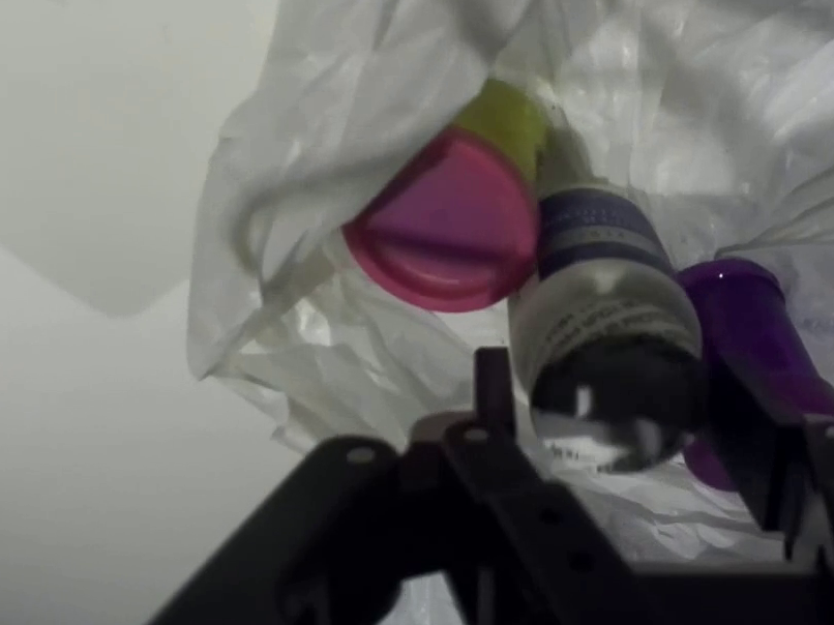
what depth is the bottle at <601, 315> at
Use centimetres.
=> Estimated at 17.4 centimetres.
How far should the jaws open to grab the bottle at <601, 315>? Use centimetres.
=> About 4.5 centimetres, judging by the image.
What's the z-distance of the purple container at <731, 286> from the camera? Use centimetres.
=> The purple container at <731, 286> sits about 23.3 centimetres away.
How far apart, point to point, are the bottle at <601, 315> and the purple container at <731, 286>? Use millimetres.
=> Looks like 77 millimetres.
